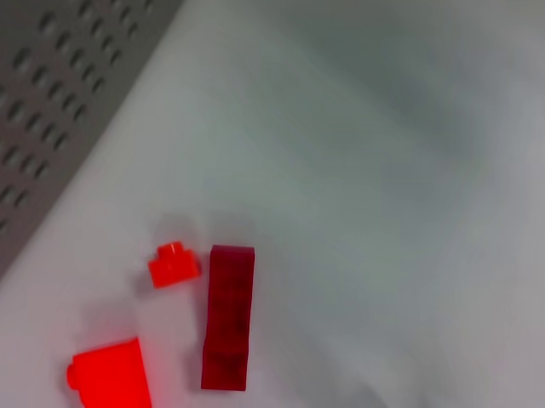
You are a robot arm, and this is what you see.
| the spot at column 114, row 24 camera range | 147 millimeters |
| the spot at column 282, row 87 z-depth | 198 millimeters |
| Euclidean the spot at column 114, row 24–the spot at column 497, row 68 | 142 millimeters |
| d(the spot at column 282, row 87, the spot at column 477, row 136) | 76 millimeters |
